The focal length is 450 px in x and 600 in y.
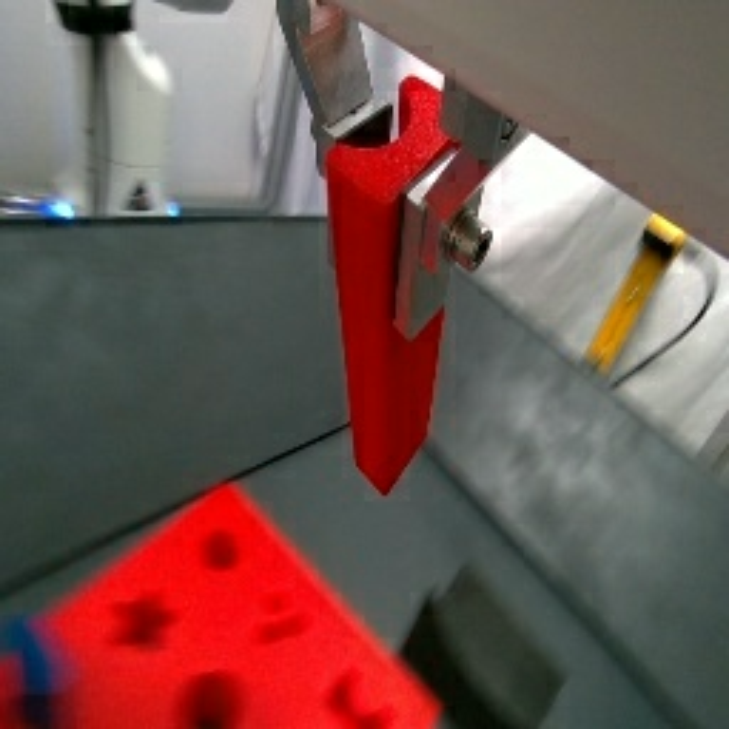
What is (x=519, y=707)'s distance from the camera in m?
0.409

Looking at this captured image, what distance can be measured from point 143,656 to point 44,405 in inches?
7.02

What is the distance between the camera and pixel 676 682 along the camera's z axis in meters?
0.476

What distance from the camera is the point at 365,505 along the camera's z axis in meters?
0.523

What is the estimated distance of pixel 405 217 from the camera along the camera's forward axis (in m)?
0.114

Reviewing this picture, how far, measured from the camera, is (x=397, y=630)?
0.428 metres

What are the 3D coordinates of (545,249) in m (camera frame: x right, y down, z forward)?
(0.297, -0.139, 0.696)

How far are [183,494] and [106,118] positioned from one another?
0.341 m

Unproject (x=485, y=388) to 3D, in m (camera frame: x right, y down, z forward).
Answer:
(0.184, 0.023, 0.634)

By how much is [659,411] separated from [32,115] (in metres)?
1.012

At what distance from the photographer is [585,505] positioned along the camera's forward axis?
0.553 m

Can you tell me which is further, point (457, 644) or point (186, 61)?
point (186, 61)

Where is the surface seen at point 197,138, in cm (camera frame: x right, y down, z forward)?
(-34.2, -37.2, 95.9)

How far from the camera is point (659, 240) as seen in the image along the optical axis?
55.2 centimetres

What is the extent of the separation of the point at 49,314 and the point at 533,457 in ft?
1.802

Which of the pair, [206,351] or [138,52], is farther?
[138,52]

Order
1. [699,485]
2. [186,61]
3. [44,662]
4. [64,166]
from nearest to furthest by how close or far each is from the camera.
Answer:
[44,662] → [699,485] → [64,166] → [186,61]

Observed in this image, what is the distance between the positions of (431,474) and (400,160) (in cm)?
51.6

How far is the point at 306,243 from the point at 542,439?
1.202 ft

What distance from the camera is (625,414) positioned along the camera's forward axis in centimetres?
57.8

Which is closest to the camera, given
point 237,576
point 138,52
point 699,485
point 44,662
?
point 44,662

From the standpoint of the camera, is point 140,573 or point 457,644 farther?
point 457,644

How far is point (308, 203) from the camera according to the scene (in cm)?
103.2
